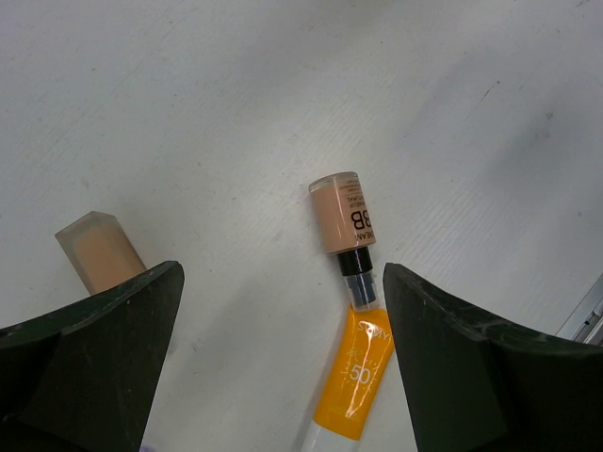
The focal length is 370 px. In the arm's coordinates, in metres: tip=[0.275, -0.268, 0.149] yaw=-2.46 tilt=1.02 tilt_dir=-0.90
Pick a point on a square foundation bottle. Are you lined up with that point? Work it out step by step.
Square foundation bottle: at (97, 247)
Where the gripper would land if it went straight down: (285, 275)
Gap right in the image ≈ -0.128 m
Gap up in the image ≈ 0.017 m
Image right, in the arm's axes = (cos(yaw), sin(yaw)) = (cos(-2.46), sin(-2.46)) = (-0.777, -0.630)
Image up, in the arm's axes = (-sin(yaw), cos(yaw)) = (0.630, -0.777)
Move = gap right · image right + gap up · image up = -0.128 · (-0.777, -0.630) + 0.017 · (0.630, -0.777) = (0.110, 0.067) m
Target = tip + move = (0.275, -0.268) + (0.110, 0.067) = (0.385, -0.201) m
Distance to move = √(0.110² + 0.067²) = 0.129 m
Lined up (within 0.02 m)? 0.129 ≥ 0.02, so no
